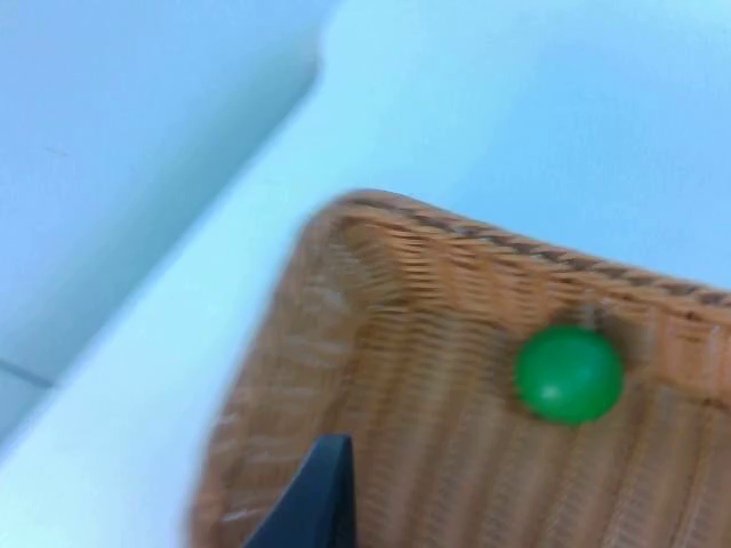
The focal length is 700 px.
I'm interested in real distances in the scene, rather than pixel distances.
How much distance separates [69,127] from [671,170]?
30.6 cm

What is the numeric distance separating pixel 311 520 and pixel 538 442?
259 mm

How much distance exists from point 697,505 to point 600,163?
0.175 meters

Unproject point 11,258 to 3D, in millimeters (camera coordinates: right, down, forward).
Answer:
(-186, -15, 367)

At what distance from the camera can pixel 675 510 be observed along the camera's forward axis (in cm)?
29.9

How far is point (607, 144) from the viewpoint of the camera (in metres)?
0.377

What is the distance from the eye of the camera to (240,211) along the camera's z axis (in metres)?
0.413

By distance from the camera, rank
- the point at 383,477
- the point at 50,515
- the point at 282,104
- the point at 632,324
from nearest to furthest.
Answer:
1. the point at 632,324
2. the point at 383,477
3. the point at 50,515
4. the point at 282,104

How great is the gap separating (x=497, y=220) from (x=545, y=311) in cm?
7.3

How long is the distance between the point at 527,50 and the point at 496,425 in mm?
221

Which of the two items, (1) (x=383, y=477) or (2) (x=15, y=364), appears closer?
(1) (x=383, y=477)

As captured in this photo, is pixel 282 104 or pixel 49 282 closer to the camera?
pixel 49 282

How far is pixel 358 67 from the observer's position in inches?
17.09

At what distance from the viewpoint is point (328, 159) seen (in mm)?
413

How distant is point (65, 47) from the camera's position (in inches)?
12.91

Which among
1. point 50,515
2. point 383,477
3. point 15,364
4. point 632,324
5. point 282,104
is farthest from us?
point 282,104

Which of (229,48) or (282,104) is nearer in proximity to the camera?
(229,48)

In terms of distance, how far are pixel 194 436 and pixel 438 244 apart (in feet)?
0.543

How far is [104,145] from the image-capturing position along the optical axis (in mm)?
376

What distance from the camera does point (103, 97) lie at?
1.178ft

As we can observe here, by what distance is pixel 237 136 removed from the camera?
45.5 centimetres

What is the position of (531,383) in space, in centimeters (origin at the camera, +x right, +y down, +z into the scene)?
(7.3, 4.4, 31.9)

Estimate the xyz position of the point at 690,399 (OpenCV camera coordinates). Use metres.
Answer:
(0.142, 0.050, 0.314)
